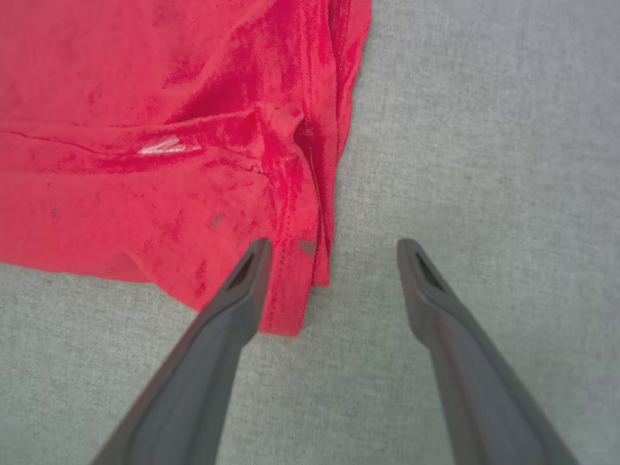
**From the camera's point of view, which is nearer: the spot at pixel (x=478, y=387) or the spot at pixel (x=413, y=423)? Answer in a sentence.**
For the spot at pixel (x=478, y=387) versus the spot at pixel (x=413, y=423), closer to the camera is the spot at pixel (x=478, y=387).

**Which of the spot at pixel (x=383, y=258) and the spot at pixel (x=214, y=362) is the camera farther from? Answer in a sentence.**
In this photo, of the spot at pixel (x=383, y=258) and the spot at pixel (x=214, y=362), the more distant one is the spot at pixel (x=383, y=258).

**The spot at pixel (x=496, y=41) — depth (cm)? Answer in a sentence.**
Along the camera's viewing axis, the spot at pixel (x=496, y=41) is 15.7 cm out.

**Tell me the distance from the camera to the spot at pixel (x=613, y=78). (Unit: cm) Answer in a sentence.**
In this image, the depth of the spot at pixel (x=613, y=78) is roughly 15.1 cm.

**Please report the distance between the lens and the spot at pixel (x=281, y=194). (Unit: cm) Answer in a sentence.**
The range from the camera to the spot at pixel (x=281, y=194) is 13.9 cm.

